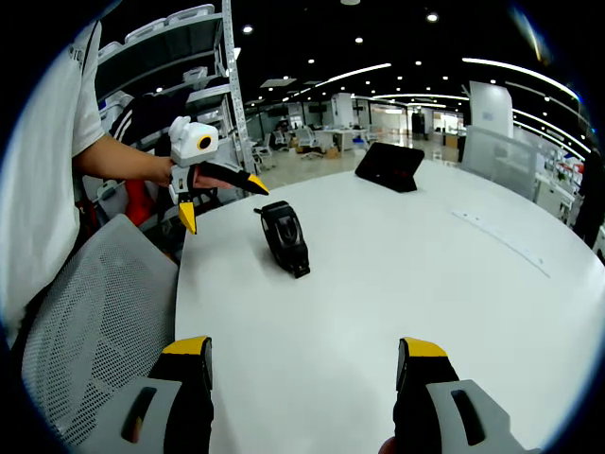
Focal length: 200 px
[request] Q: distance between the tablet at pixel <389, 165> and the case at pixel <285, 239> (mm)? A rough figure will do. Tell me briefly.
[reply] ~444 millimeters
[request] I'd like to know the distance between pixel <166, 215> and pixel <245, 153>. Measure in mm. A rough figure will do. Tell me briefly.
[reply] Best guess: 540 millimeters.
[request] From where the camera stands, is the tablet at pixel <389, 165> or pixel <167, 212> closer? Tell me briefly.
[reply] Going with the tablet at pixel <389, 165>.
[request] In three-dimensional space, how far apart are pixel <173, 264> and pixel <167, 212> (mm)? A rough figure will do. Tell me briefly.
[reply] I'd say 776 millimeters.
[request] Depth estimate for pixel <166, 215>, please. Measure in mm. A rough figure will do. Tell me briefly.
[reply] About 897 millimeters from the camera.
